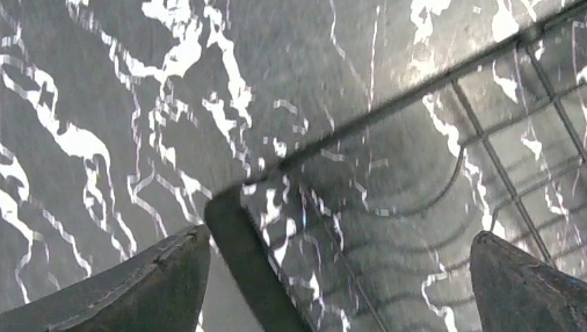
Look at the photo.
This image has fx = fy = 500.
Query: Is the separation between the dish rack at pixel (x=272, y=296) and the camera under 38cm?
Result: yes
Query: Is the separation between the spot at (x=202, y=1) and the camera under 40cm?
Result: yes
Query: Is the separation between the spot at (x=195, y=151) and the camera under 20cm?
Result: no
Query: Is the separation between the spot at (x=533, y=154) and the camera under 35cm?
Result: yes
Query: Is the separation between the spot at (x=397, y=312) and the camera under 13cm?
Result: no
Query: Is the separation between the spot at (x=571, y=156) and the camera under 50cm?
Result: yes
